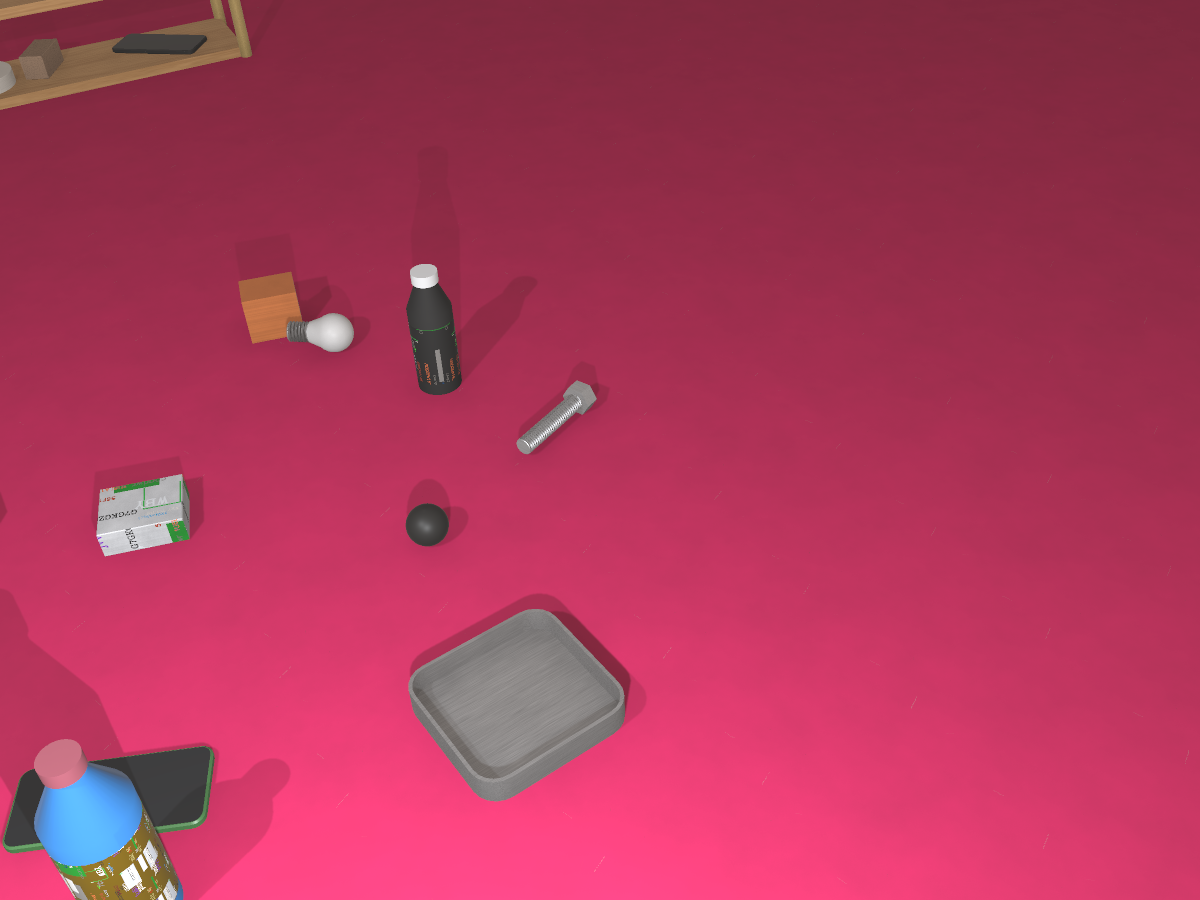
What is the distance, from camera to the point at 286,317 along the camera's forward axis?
4.841 ft

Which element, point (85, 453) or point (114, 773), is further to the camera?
point (85, 453)

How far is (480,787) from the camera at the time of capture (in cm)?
96.0

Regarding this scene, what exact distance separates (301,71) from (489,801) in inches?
62.39

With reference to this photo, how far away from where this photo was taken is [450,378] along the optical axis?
1.380 m

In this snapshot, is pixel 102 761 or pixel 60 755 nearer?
pixel 60 755

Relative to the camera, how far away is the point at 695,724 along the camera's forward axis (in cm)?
101.8

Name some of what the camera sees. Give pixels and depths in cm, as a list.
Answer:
- ball (427, 524): 116.8 cm
- bolt (558, 416): 131.4 cm

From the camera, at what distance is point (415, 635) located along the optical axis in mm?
1106

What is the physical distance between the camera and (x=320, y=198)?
1.770 m

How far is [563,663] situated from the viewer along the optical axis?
3.512 ft

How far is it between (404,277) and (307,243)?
0.584 feet

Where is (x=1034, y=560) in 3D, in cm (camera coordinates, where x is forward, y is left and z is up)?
(115.2, -41.9, -10.7)

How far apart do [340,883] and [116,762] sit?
0.233 meters

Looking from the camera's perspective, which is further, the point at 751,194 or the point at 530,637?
the point at 751,194

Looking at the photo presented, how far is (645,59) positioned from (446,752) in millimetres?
1493

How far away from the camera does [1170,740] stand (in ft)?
3.244

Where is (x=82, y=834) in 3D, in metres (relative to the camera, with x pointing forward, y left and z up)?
(0.797, 0.346, -0.257)
